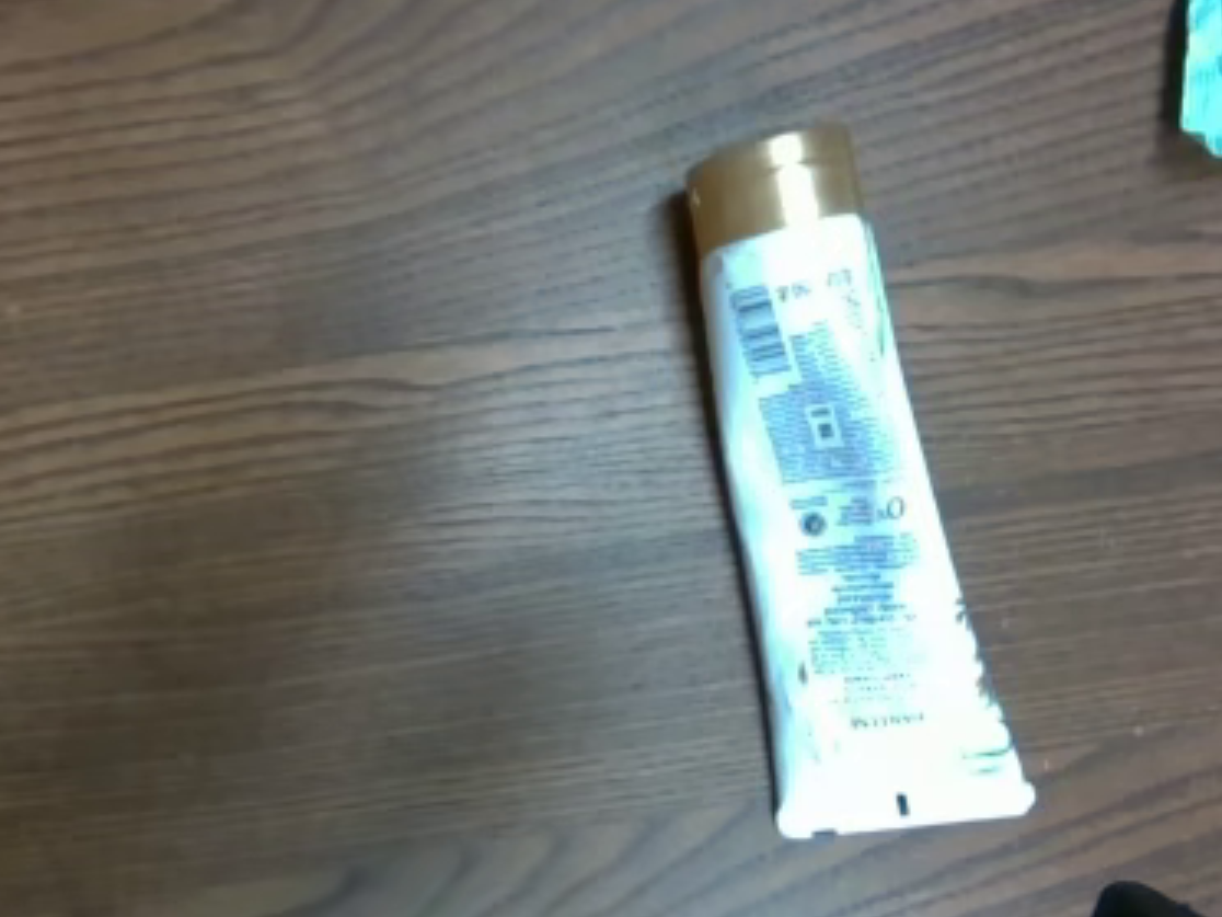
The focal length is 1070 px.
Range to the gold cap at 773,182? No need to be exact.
0.29 meters

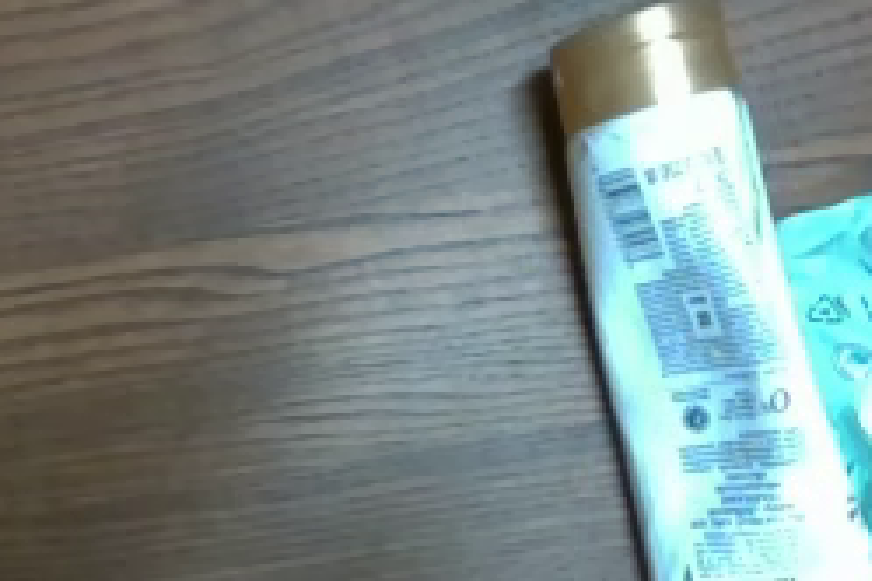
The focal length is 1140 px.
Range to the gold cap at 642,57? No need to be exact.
0.29 meters

